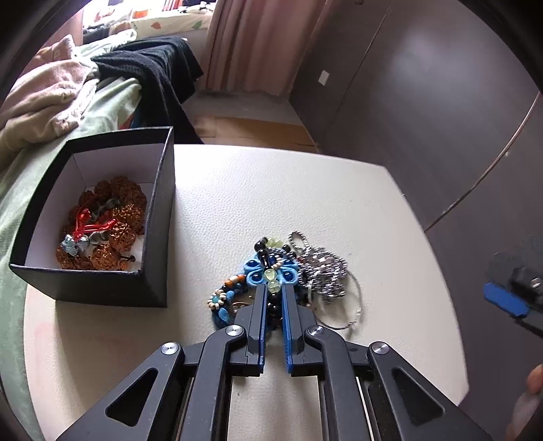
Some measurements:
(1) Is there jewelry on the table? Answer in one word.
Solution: Yes
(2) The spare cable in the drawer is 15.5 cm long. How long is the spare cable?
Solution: 15.5 cm
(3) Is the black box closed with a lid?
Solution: No, the box is open at the top.
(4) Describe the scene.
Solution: A black gripper reaches over a pale table toward a pile of beaded and metallic jewelry. An open black box on the left holds brown beaded items with some red and silver pieces. Behind the table are a dark wall and draped fabrics, and part of a hand shows at the right edge.
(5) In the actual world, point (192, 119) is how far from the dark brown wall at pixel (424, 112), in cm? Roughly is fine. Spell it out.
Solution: One hundred eleven centimetres
